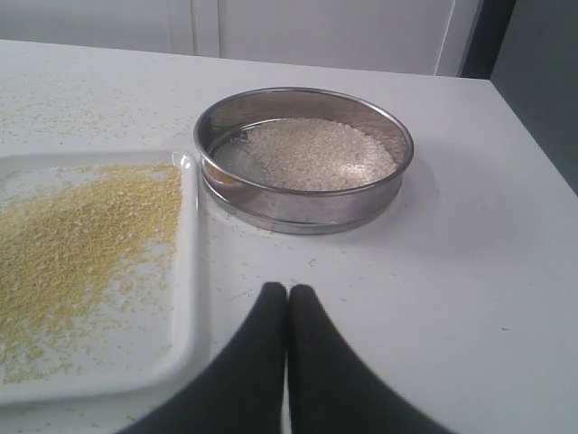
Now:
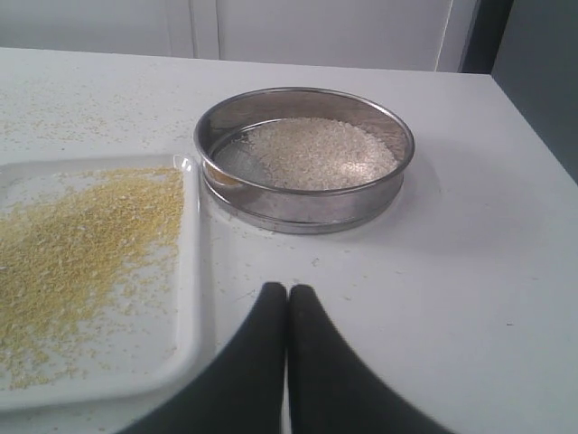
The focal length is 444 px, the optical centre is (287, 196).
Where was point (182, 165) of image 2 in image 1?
[181, 163]
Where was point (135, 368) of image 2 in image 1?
[130, 365]
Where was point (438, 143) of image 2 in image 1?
[437, 147]
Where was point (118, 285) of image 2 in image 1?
[115, 281]
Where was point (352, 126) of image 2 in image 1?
[352, 127]
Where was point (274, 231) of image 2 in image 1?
[271, 231]
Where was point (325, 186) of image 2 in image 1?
[324, 187]
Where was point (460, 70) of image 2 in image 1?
[459, 74]
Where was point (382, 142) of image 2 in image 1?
[381, 144]
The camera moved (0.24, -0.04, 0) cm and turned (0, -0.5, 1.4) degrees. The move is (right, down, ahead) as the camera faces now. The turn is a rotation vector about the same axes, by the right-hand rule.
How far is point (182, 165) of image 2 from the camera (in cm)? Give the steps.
In image 1: (181, 163)
Lens distortion: small
Corrected for the turn = (181, 163) rotated by (0, 0.5, -1.4) degrees = (184, 166)
Disparity in x = 184 - 182 = 2 px, too small to triangulate
Depth ≈ 45.2 cm
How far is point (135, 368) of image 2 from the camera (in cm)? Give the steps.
In image 1: (130, 365)
Lens distortion: small
Corrected for the turn = (130, 365) rotated by (0, 0.5, -1.4) degrees = (139, 368)
Disparity in x = 139 - 135 = 4 px, too small to triangulate
Depth ≈ 27.8 cm
